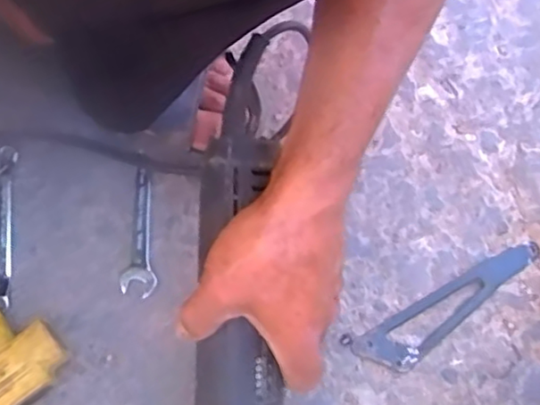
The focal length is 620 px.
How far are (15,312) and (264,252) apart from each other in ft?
0.814

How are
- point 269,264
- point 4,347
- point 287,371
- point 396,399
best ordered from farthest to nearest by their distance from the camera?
point 396,399 > point 4,347 > point 287,371 > point 269,264

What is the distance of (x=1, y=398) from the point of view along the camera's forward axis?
0.428m

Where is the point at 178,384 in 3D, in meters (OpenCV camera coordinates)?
(-0.071, 0.142, 0.477)

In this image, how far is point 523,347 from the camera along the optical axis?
1.671 ft

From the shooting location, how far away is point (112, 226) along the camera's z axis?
503 mm

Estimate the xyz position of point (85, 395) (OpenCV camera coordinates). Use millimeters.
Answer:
(-142, 149, 470)

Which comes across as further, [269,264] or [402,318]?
[402,318]

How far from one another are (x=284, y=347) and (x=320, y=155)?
116 millimetres

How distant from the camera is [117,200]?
20.04 inches

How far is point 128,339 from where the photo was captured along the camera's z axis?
1.583 ft

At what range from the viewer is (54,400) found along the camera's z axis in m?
0.468

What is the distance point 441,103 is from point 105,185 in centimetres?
30.7

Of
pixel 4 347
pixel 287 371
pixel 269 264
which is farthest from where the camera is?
pixel 4 347

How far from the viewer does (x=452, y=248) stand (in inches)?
20.77

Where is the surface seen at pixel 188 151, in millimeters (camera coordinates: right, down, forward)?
(-67, -42, 508)

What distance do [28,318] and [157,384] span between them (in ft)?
0.378

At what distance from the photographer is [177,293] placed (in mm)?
502

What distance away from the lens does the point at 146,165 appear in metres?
0.519

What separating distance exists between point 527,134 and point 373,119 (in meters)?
0.283

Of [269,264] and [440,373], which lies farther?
[440,373]

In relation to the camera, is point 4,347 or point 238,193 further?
point 4,347

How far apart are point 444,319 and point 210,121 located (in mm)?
249
